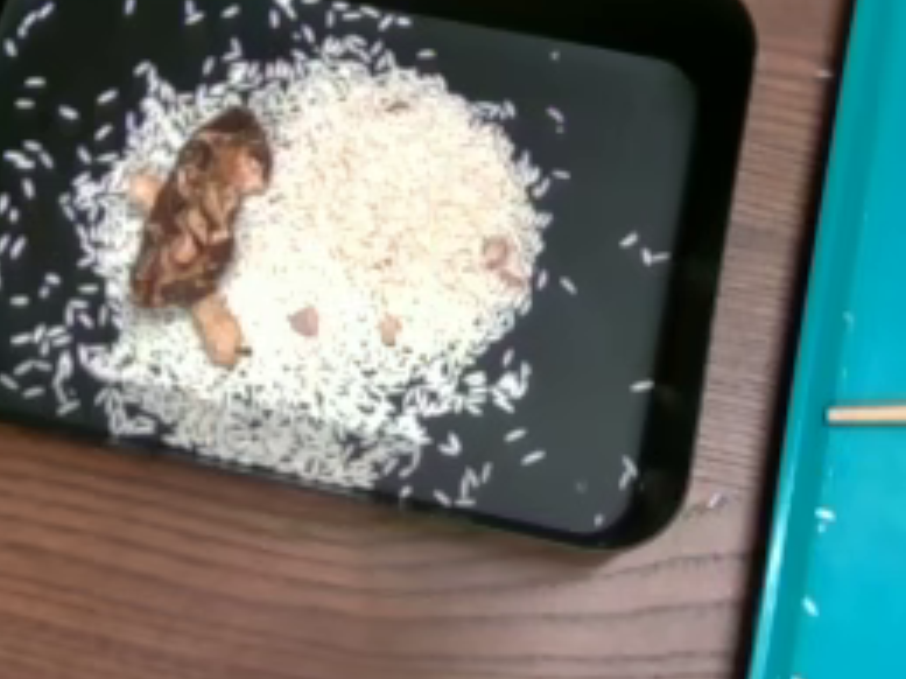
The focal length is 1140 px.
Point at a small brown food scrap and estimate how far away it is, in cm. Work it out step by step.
Pixel: (225, 166)
Endpoints: (160, 306), (245, 110)
Size in the image = sqrt((245 - 160)^2 + (306 - 110)^2) = 214 px
True size: about 7.0 cm
Distance from the camera = focal length * true size / size in the image = 1140 * 7.0 / 214 = 37.3 cm
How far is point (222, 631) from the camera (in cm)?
34.3
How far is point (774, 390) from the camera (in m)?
0.359
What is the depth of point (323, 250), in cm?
37.2
